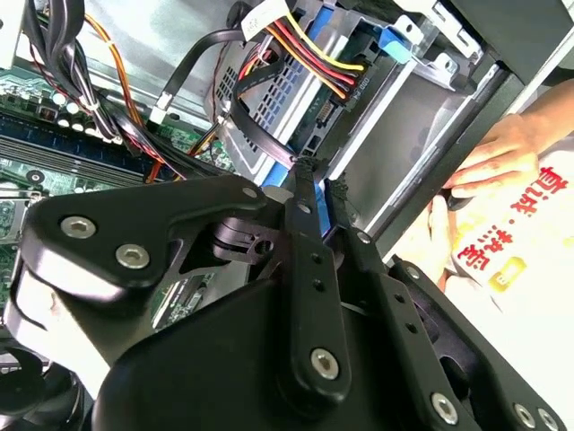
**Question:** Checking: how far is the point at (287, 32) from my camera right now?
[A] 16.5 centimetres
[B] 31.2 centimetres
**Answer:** [A] 16.5 centimetres

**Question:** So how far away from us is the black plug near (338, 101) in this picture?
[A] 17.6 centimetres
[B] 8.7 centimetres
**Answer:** [A] 17.6 centimetres

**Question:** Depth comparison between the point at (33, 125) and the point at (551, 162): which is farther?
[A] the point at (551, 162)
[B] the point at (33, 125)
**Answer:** [A] the point at (551, 162)

